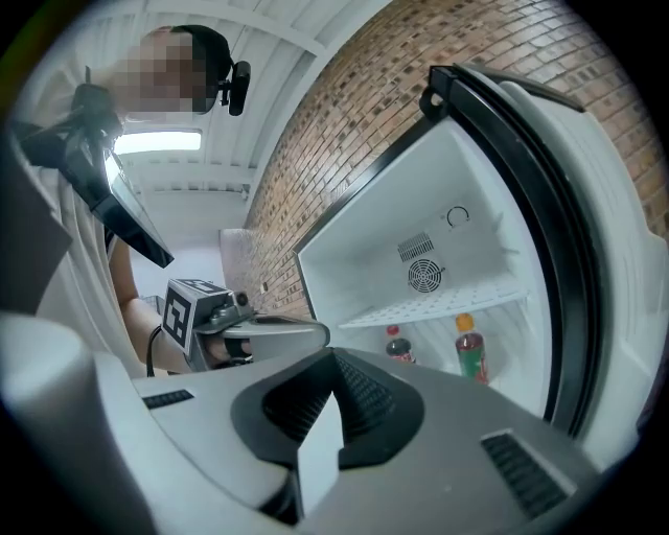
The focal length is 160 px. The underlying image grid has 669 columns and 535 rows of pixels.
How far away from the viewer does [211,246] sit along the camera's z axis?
402.1cm

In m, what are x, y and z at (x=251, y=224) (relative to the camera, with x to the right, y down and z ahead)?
(-0.993, -0.501, 1.782)

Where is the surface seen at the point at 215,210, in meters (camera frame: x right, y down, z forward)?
(-1.582, -0.739, 1.796)

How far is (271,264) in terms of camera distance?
4.707 ft

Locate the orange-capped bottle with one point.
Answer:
[470,354]

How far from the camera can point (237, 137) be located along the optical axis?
111.8 centimetres

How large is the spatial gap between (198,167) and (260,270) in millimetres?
1373

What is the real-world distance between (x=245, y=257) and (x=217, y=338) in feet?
7.846

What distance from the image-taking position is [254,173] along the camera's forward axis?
158.4 cm

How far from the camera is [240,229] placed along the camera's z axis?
2.217 metres

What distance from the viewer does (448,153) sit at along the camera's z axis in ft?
0.479

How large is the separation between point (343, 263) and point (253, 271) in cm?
183.0

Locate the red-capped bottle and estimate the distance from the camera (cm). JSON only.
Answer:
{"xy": [396, 346], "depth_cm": 32.4}

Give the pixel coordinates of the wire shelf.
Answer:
[439, 306]

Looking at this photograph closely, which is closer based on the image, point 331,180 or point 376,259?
point 376,259

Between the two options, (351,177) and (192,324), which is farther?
(351,177)

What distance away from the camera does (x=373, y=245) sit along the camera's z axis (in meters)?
0.417

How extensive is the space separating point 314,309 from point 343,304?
0.268ft

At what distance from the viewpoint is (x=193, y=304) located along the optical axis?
116mm

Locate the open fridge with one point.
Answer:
[491,231]

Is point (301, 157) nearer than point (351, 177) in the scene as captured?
No
